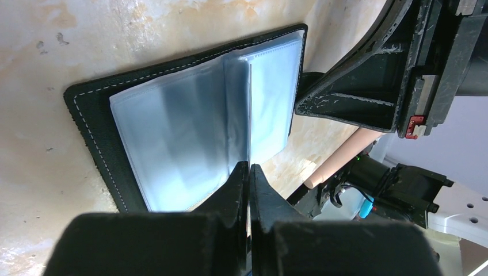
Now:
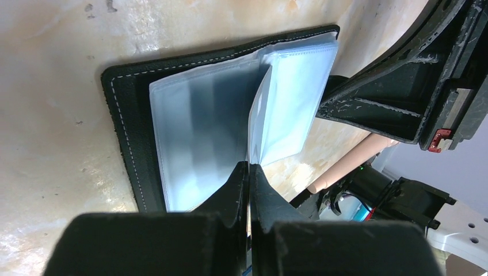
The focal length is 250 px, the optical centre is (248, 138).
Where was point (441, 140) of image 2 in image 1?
[416, 126]
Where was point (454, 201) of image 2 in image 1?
[451, 183]
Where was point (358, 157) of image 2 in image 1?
[353, 148]
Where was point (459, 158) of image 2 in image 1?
[459, 138]
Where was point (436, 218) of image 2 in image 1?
[435, 201]
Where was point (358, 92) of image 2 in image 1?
[334, 87]
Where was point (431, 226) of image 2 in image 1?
[430, 210]
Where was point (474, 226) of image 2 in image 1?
[473, 206]
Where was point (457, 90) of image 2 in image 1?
[422, 77]
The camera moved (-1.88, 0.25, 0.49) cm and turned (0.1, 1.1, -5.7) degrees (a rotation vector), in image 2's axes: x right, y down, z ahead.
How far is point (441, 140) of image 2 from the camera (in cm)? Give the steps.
Match in image 1: (416, 126)
Lens distortion: small
Corrected for the turn = (416, 126) rotated by (-0.1, -1.1, 5.7) degrees = (409, 143)
Parallax in x = 409 - 441 = -32 px
Pixels from centre = 409 - 248 = 161 px
Depth = (focal length · move right - pixels from centre · move ahead) / parallax = (250 · (-1.88) - 161 · 0.49) / (-32) = (-470 - 78.89) / (-32) = -548.89 / (-32) = 17.2 cm
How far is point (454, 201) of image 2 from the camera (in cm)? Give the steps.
Match in image 1: (451, 183)
Lens distortion: small
Corrected for the turn = (451, 183) rotated by (-0.1, -1.1, 5.7) degrees = (438, 202)
Parallax in x = 438 - 454 = -16 px
Pixels from centre = 438 - 248 = 190 px
Depth = (focal length · move right - pixels from centre · move ahead) / parallax = (250 · (-1.88) - 190 · 0.49) / (-16) = (-470 - 93.1) / (-16) = -563.1 / (-16) = 35.2 cm
